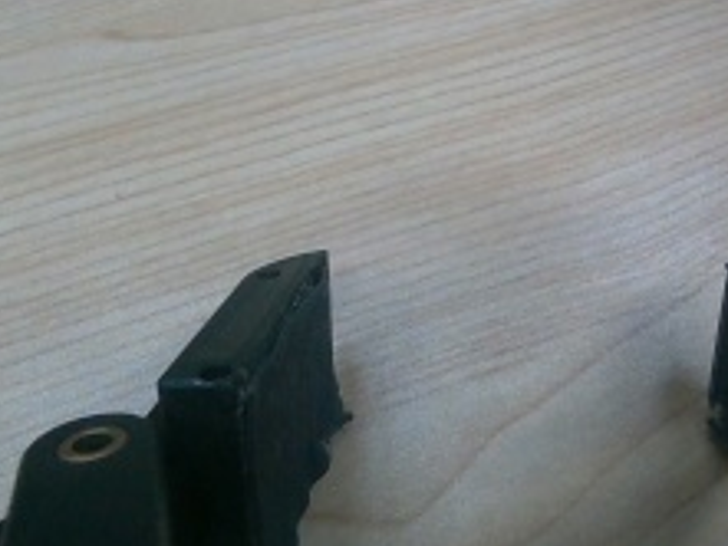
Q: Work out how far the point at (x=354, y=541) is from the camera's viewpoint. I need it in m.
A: That's 0.098 meters.
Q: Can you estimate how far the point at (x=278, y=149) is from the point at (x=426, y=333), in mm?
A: Looks like 45 millimeters.
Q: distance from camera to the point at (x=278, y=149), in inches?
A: The camera is 5.2 inches from the point at (x=278, y=149).
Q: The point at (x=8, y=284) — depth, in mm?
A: Depth: 125 millimeters.
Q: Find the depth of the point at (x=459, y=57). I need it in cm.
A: It's about 13.9 centimeters away.
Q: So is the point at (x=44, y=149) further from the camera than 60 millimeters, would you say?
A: Yes
